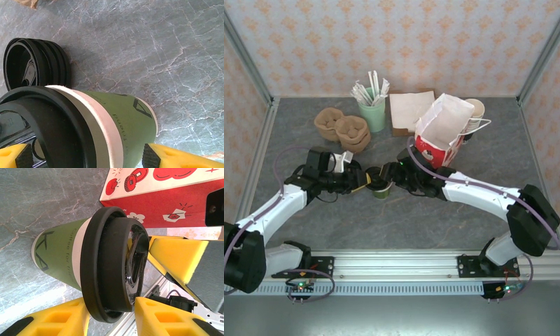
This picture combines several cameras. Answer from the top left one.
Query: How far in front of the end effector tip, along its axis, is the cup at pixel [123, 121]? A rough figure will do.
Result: ~3 centimetres
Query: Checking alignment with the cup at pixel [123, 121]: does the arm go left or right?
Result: right
